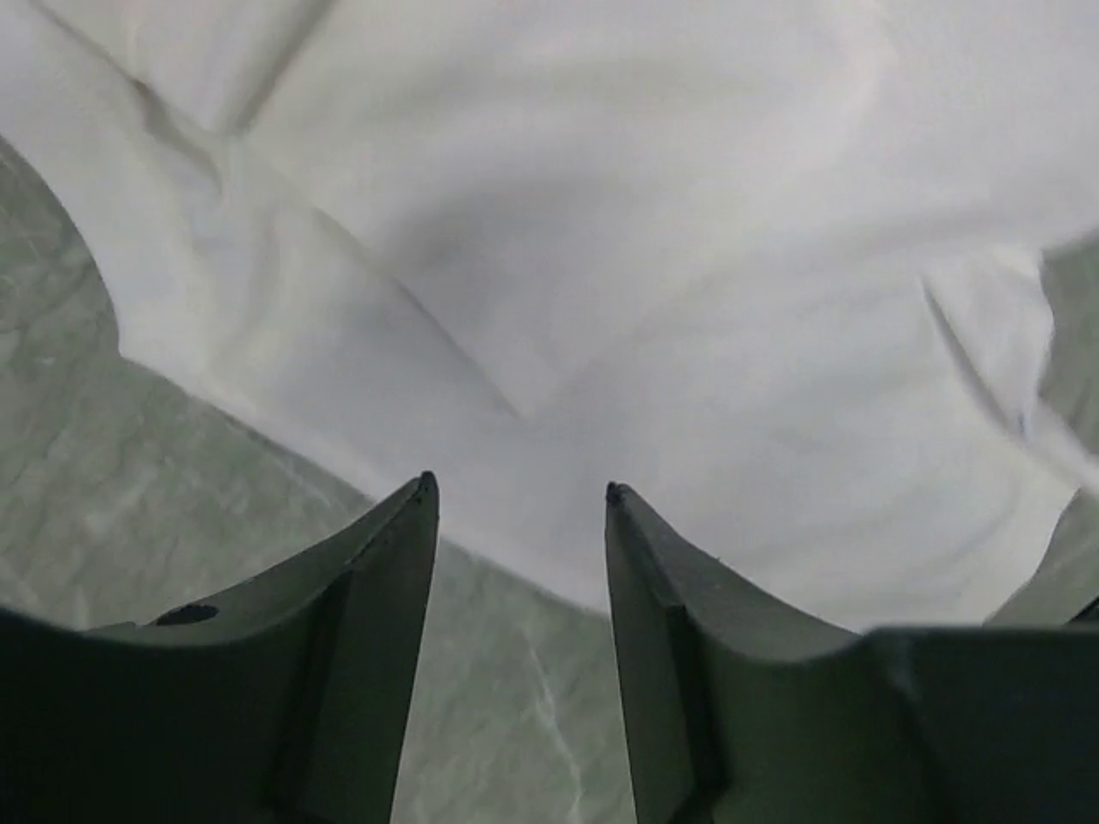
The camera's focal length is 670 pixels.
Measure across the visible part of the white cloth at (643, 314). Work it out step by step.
True span ≈ 36.1 cm
Edges: (119, 314), (1048, 314)
Apparent span = 1048 - 119 = 929 px
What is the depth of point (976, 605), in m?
0.328
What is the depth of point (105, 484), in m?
0.229
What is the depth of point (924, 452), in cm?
29.5
